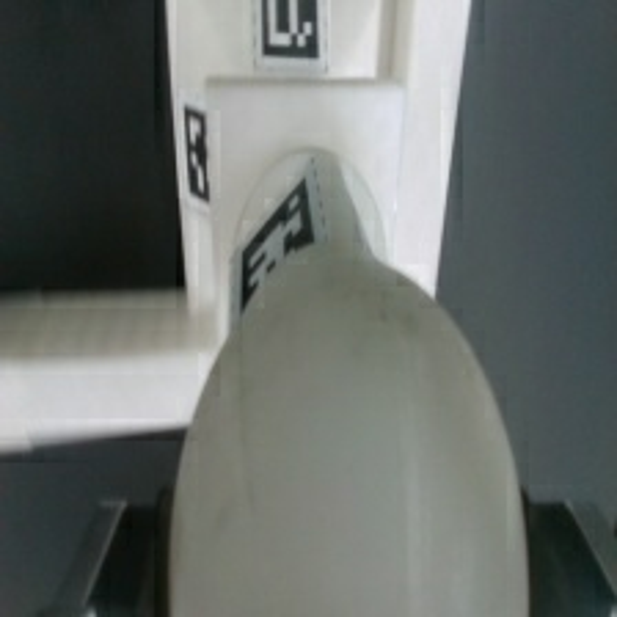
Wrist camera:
Along the camera's viewing axis, the point at (x=26, y=128) is 0.174 meters out.
In this image, the depth of the point at (x=12, y=287) is roughly 0.192 meters.
The distance from the point at (x=9, y=345) to the point at (x=12, y=287) is 0.024 meters.
The camera is separated from the point at (x=139, y=218) by 0.190 meters.
From the lens, the point at (x=117, y=169) is about 0.183 meters away.
The actual distance between the point at (x=566, y=560) and the point at (x=152, y=252) is close to 0.169 meters.
In this photo, of the point at (x=566, y=560) and the point at (x=152, y=252), the more distant one is the point at (x=152, y=252).
